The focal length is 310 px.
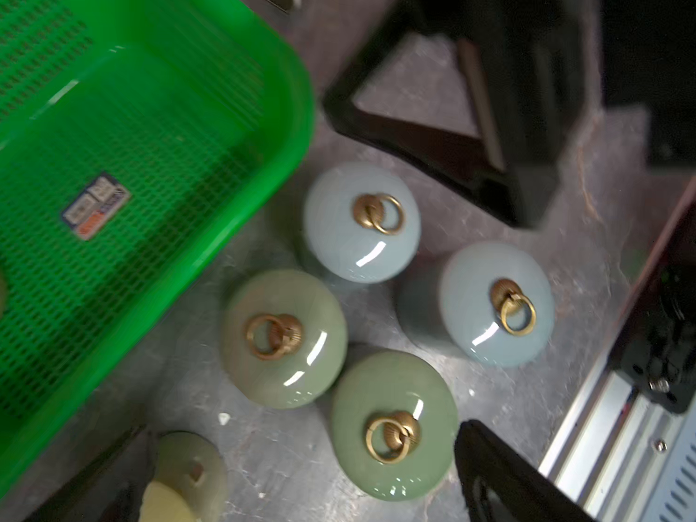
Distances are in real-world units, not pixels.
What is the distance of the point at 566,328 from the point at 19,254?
0.498 meters

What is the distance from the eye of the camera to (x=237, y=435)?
25.0 centimetres

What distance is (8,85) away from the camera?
8.94 inches

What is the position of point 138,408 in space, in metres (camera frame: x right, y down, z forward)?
(-0.172, 0.114, 0.237)

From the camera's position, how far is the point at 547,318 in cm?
22.6

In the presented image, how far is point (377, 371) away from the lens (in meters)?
0.195

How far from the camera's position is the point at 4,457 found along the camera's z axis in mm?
139

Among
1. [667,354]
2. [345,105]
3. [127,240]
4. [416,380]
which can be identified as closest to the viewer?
[345,105]

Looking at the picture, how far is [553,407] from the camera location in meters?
0.311

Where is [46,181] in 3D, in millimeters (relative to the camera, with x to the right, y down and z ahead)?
(-272, -68, 248)

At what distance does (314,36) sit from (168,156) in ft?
0.638

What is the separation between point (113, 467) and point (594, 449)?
37.7cm

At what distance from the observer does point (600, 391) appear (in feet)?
1.058

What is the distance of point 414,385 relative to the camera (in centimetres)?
19.6

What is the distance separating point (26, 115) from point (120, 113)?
0.079 meters

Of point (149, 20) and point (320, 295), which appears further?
point (149, 20)

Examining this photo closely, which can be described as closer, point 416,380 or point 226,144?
point 416,380

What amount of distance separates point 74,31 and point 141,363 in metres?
0.282

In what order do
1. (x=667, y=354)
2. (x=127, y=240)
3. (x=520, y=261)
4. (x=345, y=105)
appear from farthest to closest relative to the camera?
(x=667, y=354), (x=127, y=240), (x=520, y=261), (x=345, y=105)

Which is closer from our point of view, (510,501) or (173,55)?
(510,501)

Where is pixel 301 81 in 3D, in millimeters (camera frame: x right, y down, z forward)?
(-33, -115, 213)

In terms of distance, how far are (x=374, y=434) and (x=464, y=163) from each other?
14.9cm

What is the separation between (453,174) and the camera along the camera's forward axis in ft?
0.323
